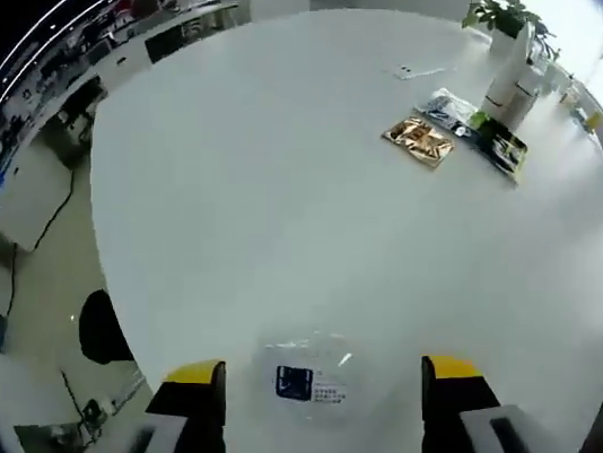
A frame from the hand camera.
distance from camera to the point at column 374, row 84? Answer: Estimated at 27.0 cm.
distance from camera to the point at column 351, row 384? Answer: Estimated at 11.8 cm.
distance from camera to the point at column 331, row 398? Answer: Estimated at 11.5 cm.
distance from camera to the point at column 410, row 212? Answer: Estimated at 17.2 cm.
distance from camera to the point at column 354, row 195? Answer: Estimated at 18.2 cm.
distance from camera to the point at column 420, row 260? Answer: Estimated at 15.3 cm.
